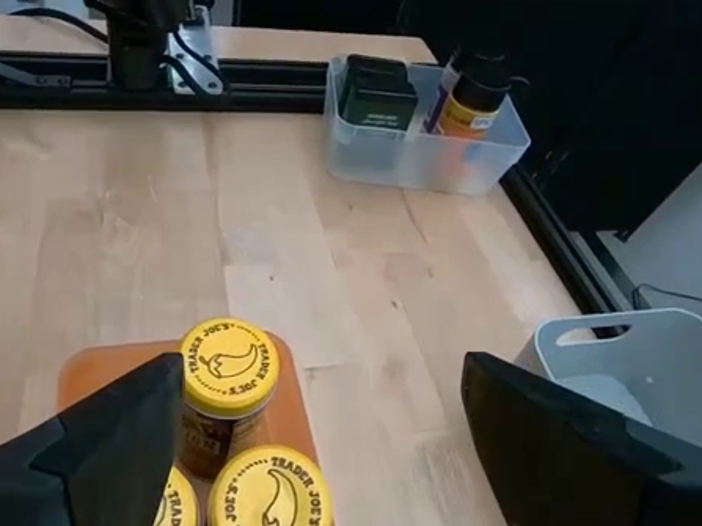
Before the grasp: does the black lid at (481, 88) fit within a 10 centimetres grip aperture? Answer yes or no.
yes
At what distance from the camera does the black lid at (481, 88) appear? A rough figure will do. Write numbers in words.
forty-three centimetres
